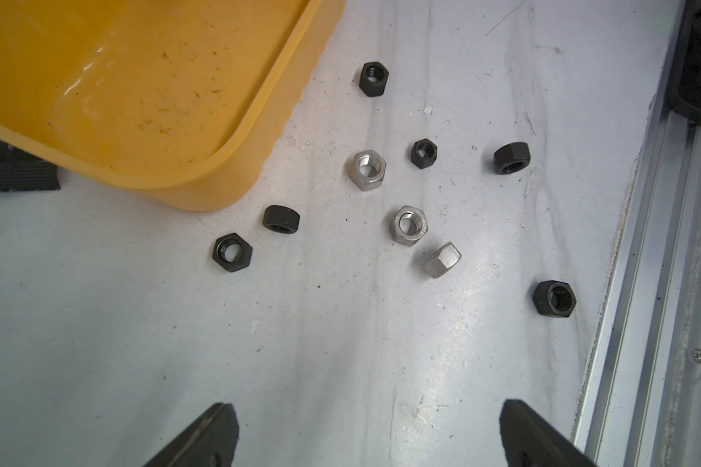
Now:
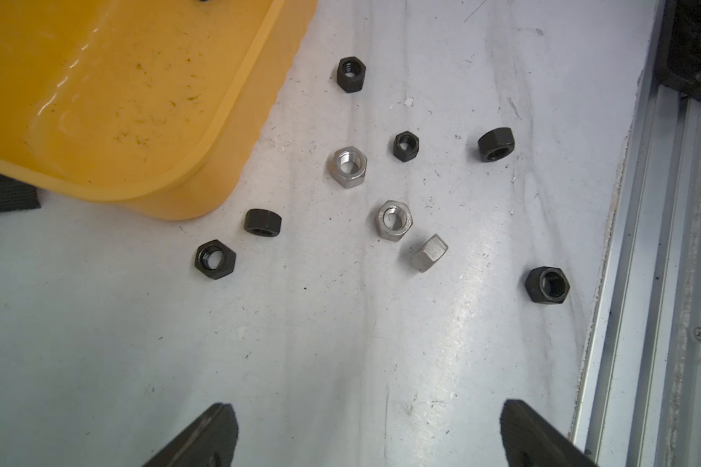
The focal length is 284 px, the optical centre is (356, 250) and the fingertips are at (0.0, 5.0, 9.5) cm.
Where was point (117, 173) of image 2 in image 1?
[138, 160]
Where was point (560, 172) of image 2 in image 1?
[571, 189]
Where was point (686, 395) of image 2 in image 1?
[681, 414]
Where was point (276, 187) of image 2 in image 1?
[294, 185]
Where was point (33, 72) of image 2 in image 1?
[61, 53]
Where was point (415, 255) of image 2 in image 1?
[429, 262]
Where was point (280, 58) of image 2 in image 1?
[308, 58]
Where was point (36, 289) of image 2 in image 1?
[52, 270]
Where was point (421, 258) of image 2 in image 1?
[435, 265]
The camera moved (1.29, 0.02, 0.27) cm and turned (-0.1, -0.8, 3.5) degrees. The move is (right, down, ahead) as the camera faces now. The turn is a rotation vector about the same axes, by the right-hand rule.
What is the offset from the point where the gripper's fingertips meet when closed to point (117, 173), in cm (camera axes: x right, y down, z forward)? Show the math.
In image 1: (138, 160)
Lens distortion: small
Without the rotation = (138, 160) rotated by (0.1, 0.8, -3.5) degrees = (139, 174)
Parallax in x = 139 - 117 = 22 px
Pixels from centre = 139 - 356 = -217 px
Depth = (focal length * move right - pixels from centre * move ahead) / parallax = (284 * 1.29 - (-217) * 0.27) / 22 = (366.36 - (-58.59)) / 22 = 424.95 / 22 = 19.3 cm
Right of the camera ≈ -16.3 cm
Down from the camera ≈ -4.9 cm
Offset = (right, down, depth) - fingertips = (-16.3, -4.9, 19.3) - (0.0, 5.0, 9.5) = (-16.3, -9.9, 9.8) cm
Would the fingertips close on that exact spot? no
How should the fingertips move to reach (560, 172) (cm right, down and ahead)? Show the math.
In image 1: (571, 189)
Lens distortion: small
Without the rotation = (571, 189) rotated by (0.1, 0.8, -3.5) degrees = (573, 175)
Parallax in x = 573 - 560 = 13 px
Pixels from centre = 573 - 356 = 217 px
Depth = (focal length * move right - pixels from centre * move ahead) / parallax = (284 * 1.29 - 217 * 0.27) / 13 = (366.36 - 58.59) / 13 = 307.77 / 13 = 23.7 cm
Right of the camera ≈ 17.1 cm
Down from the camera ≈ -6.1 cm
Offset = (right, down, depth) - fingertips = (17.1, -6.1, 23.7) - (0.0, 5.0, 9.5) = (17.1, -11.1, 14.2) cm
Would the fingertips close on that exact spot? no
